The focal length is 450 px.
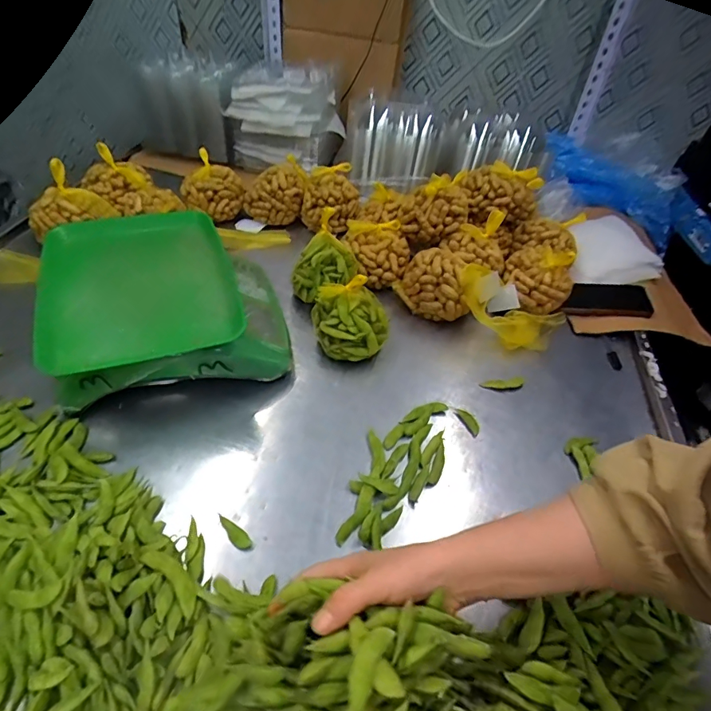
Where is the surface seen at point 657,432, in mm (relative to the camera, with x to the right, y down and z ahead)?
(412, 105, 612)

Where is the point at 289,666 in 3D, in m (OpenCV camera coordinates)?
(-0.048, 0.226, 0.325)

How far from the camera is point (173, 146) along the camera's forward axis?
1.00 metres

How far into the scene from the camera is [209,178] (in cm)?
80.7

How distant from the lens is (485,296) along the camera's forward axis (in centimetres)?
70.7

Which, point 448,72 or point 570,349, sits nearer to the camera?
point 570,349

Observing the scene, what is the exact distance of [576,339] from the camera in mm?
726

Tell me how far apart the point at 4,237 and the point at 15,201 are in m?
0.27

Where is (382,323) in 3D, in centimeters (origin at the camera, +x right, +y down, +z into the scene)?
(3.9, -4.6, 63.7)

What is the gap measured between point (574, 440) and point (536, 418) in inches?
2.18

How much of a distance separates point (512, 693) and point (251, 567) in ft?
0.84

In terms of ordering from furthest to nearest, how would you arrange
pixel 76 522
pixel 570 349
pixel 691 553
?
pixel 570 349 > pixel 76 522 > pixel 691 553

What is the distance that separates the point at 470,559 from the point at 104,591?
0.30 meters

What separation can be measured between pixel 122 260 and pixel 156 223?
81 millimetres

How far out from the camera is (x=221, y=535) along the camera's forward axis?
0.47 m

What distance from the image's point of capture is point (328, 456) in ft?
1.83

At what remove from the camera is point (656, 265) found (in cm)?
80.2

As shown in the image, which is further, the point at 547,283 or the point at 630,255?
the point at 630,255

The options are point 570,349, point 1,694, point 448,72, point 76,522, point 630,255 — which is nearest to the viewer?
point 1,694

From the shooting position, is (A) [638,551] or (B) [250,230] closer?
(A) [638,551]

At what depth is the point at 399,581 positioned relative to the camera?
1.058 ft

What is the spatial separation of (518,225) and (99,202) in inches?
29.36

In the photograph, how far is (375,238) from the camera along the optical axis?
2.453 feet
